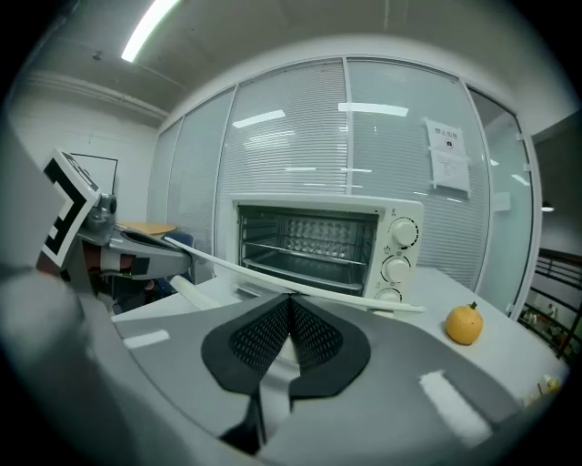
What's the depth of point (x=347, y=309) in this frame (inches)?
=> 3.2 in.
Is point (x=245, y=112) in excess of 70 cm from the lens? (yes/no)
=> Yes.
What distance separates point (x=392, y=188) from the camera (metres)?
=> 0.666 m.
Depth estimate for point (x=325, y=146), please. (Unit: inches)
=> 30.5 in.
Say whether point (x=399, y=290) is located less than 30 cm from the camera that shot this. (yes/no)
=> Yes.
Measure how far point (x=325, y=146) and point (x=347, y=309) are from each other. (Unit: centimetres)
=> 91.5 cm.
